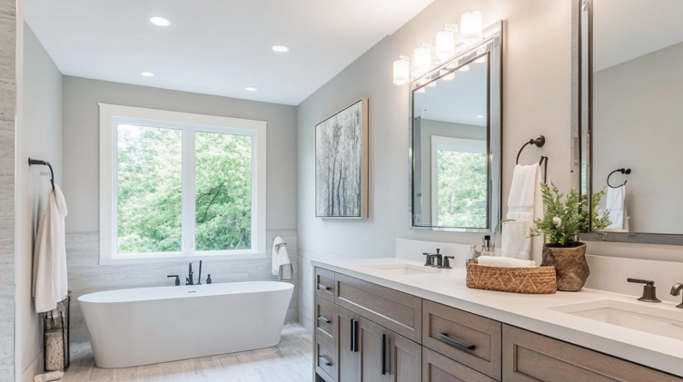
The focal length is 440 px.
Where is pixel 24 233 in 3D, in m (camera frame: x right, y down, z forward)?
(-2.17, 0.30, 3.20)

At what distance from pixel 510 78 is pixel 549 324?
4.40ft

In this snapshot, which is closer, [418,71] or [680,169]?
[680,169]

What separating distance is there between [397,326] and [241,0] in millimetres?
2136

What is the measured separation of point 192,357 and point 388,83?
2.82 metres

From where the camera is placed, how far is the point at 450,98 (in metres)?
2.50

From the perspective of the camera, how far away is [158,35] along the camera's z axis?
334cm

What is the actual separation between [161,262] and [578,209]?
163 inches

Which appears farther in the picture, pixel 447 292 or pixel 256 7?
pixel 256 7

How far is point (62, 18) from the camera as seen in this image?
10.2ft

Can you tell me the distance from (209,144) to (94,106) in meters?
1.10

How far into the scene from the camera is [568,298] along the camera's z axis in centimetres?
146

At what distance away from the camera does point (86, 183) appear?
4.45 metres

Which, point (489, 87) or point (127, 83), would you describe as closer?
point (489, 87)

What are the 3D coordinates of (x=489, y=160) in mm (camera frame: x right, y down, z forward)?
(761, -156, 2185)

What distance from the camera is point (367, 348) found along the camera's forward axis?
2232mm

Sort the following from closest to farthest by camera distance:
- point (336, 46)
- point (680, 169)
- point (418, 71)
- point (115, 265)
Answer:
point (680, 169) → point (418, 71) → point (336, 46) → point (115, 265)

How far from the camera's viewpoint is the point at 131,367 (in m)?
3.65

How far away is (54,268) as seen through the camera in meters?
3.39

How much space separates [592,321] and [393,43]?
97.8 inches

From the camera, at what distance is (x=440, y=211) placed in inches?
102

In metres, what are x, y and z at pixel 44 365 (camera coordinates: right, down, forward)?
(-2.32, 1.38, 3.60)

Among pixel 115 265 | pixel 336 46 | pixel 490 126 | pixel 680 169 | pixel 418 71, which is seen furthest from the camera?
pixel 115 265
